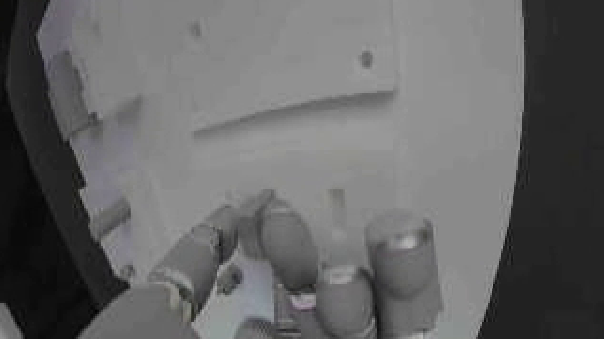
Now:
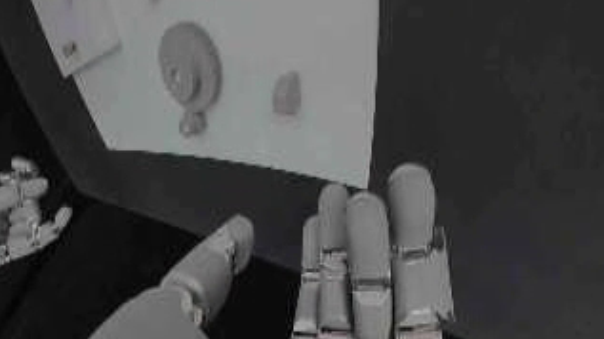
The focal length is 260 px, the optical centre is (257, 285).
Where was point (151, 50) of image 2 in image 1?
[222, 315]
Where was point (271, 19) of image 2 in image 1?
out of view
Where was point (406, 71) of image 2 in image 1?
out of view
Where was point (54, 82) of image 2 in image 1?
[98, 264]
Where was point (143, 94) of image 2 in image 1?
[207, 337]
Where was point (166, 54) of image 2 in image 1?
out of view
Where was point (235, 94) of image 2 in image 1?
out of view
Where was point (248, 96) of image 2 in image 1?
out of view
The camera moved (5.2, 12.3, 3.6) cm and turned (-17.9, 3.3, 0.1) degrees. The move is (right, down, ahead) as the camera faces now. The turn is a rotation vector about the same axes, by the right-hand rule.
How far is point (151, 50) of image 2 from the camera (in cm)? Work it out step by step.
In image 1: (222, 315)
Lens distortion: too large to triangulate
Depth ~ 18.7 cm
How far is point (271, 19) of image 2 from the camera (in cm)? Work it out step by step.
In image 1: out of view, so can't triangulate
Depth ~ 13.2 cm
